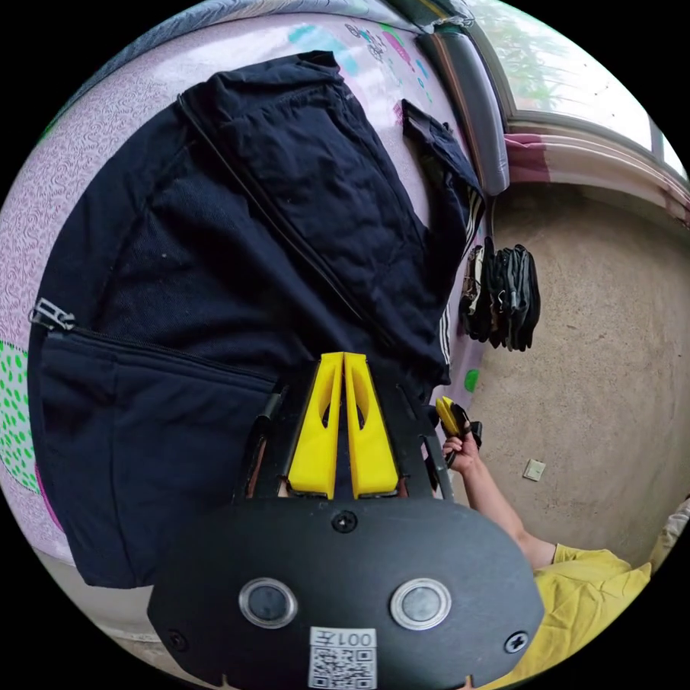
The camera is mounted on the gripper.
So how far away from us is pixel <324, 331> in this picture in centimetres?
23.7 cm.
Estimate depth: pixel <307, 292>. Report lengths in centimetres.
21.3 cm.
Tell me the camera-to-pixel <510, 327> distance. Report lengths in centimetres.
70.7 cm.
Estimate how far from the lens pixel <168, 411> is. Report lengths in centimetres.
12.6 cm.
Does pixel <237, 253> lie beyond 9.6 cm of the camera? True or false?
True.
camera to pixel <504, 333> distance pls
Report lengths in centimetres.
76.4 cm.
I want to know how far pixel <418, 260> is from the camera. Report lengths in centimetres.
40.3 cm.
